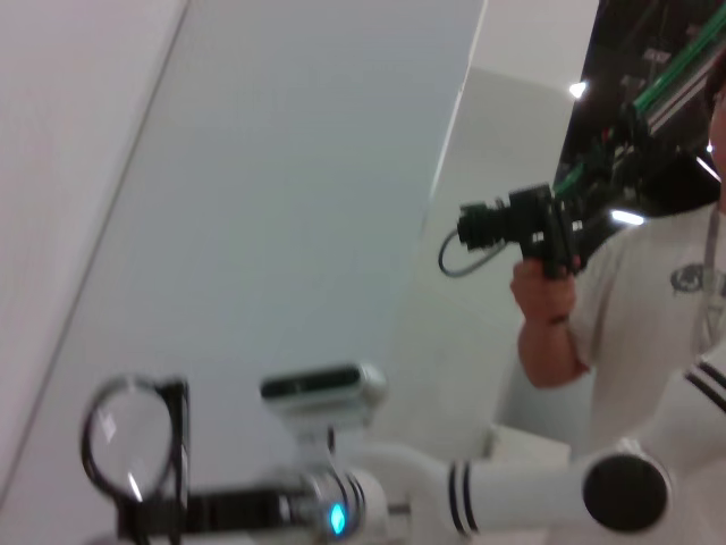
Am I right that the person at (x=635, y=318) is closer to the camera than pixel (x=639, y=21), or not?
Yes
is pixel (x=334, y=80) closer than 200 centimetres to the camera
Yes
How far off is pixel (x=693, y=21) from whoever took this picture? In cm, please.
About 454.7 centimetres
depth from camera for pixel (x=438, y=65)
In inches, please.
About 36.6 inches
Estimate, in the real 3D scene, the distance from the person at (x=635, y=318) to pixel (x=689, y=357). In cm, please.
About 9.3 centimetres
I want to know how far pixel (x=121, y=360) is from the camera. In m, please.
About 0.844 metres
